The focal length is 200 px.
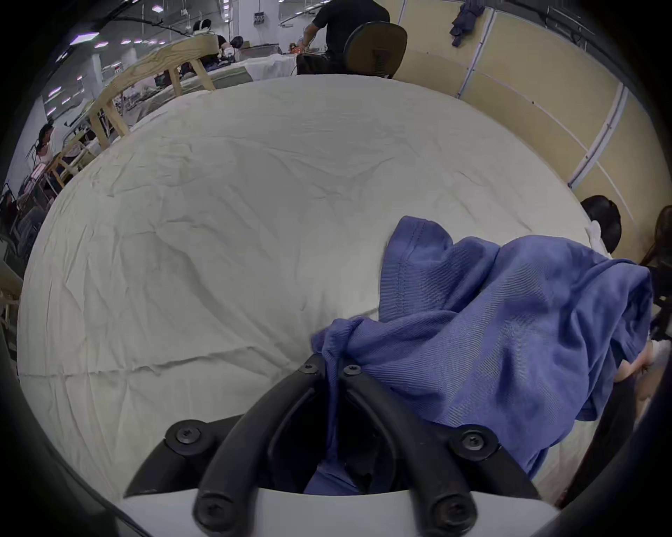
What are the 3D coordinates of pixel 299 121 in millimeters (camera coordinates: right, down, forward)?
(-47, -191, 208)

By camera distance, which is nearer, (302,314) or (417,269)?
(302,314)

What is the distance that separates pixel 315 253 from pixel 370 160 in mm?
119

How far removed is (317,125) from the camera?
20.3 centimetres

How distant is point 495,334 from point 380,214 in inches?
5.52

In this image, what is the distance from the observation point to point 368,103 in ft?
0.899

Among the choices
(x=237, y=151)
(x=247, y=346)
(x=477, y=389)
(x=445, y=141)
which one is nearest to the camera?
(x=247, y=346)

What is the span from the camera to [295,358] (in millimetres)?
91

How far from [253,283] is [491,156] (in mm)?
411

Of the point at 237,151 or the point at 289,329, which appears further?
the point at 237,151

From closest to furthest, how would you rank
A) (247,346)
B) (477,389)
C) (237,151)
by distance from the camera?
(247,346) < (477,389) < (237,151)

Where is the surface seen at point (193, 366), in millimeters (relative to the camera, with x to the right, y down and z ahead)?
(-76, 52, 81)

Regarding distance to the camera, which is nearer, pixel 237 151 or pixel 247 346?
pixel 247 346

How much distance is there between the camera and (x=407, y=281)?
0.484 feet

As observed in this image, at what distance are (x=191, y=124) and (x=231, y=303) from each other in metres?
0.340

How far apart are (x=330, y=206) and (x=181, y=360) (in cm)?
13.9

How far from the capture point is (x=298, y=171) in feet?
0.507

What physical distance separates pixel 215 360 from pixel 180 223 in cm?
10.7

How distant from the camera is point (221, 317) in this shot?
3.75 inches

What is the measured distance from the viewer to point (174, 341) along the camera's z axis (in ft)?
0.277

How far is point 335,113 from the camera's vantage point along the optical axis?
0.756ft

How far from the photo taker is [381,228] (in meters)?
0.133

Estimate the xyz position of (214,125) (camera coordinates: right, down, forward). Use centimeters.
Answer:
(-18.0, -21.2, 20.5)
